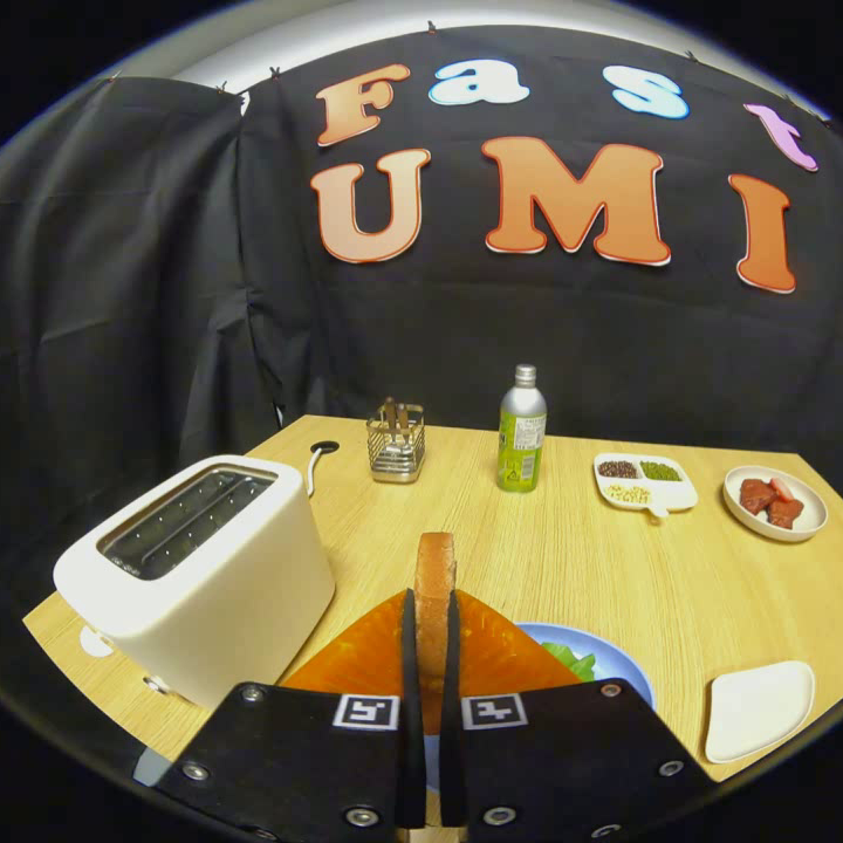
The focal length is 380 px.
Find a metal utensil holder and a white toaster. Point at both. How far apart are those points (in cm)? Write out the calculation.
Metal utensil holder: pixel (396, 444), depth: about 60.1 cm
White toaster: pixel (200, 577), depth: about 17.4 cm
Offset in the image plane: about 10.8 cm
Depth offset = 60.1 - 17.4 = 42.7 cm
Total distance = sqrt(offset in the image plane^2 + depth offset^2) = sqrt(10.8^2 + 42.7^2) = 44.0 cm
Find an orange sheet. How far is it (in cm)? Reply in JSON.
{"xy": [365, 658], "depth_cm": 9.0}
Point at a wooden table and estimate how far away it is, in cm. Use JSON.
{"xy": [610, 574], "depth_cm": 38.0}
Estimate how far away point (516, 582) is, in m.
0.383
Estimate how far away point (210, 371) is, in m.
0.859
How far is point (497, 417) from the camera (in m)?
0.876
